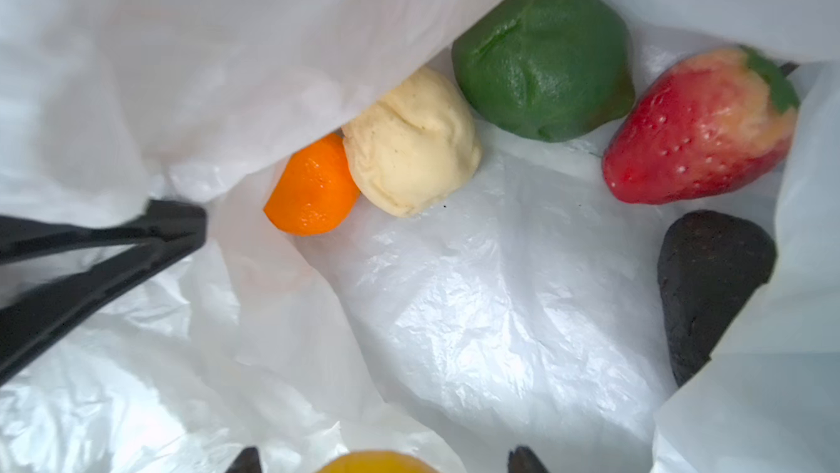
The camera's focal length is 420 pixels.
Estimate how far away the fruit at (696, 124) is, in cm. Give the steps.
Real size ≈ 5.5 cm
Edges: (677, 64), (719, 193)
Size in pixels = √((719 - 677)² + (193 - 64)²) = 136 px
Depth = focal length · real size / size in pixels = 420 · 5.5 / 136 = 17.0 cm
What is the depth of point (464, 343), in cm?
24.5
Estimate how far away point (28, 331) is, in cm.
10.1
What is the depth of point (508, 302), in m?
0.237
